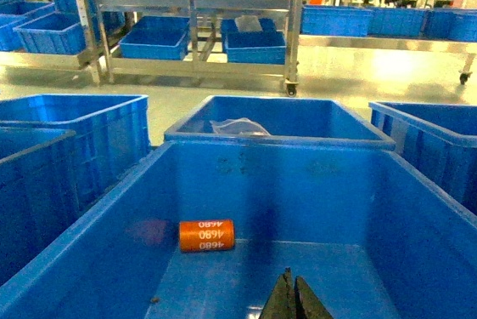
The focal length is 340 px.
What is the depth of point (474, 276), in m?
0.265
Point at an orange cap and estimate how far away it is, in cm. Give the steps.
Position in the image: (207, 234)
Edge pixels: (179, 237), (234, 234)
Apparent size = √((234 − 179)² + (237 − 234)²) = 55 px
Physical size ≈ 8.0 cm
Depth = focal length × physical size ÷ apparent size = 340 × 8.0 ÷ 55 = 49.5 cm
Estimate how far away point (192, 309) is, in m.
0.403
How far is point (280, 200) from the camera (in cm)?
51.9
